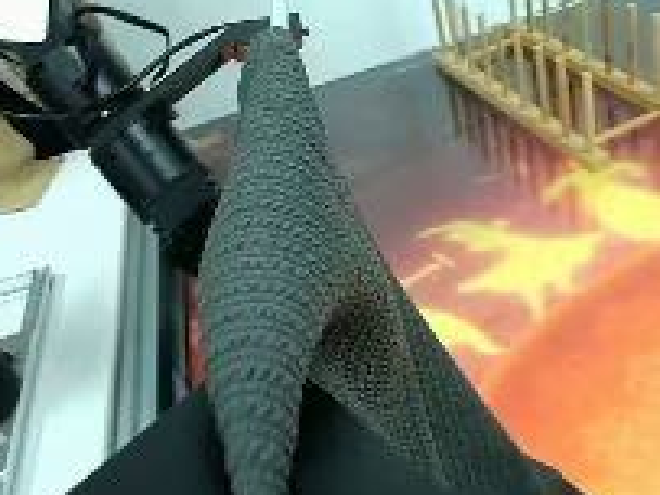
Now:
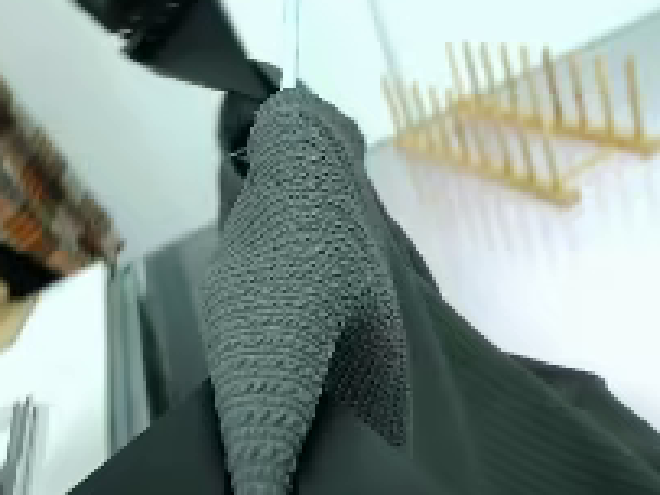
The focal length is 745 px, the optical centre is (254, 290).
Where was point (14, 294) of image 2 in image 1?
[39, 157]
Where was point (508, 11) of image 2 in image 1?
out of view
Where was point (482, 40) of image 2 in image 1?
out of view
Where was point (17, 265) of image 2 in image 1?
[43, 129]
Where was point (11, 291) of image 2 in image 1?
[36, 153]
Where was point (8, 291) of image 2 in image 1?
[33, 153]
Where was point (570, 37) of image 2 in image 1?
out of view
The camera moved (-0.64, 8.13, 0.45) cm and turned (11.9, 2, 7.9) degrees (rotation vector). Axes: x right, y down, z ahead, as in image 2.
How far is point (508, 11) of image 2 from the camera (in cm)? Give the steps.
Same point in image 1: out of view, so can't triangulate
Estimated depth ≈ 113.6 cm
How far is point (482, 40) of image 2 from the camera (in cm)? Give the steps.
Same point in image 1: out of view, so can't triangulate
Estimated depth ≈ 115.6 cm
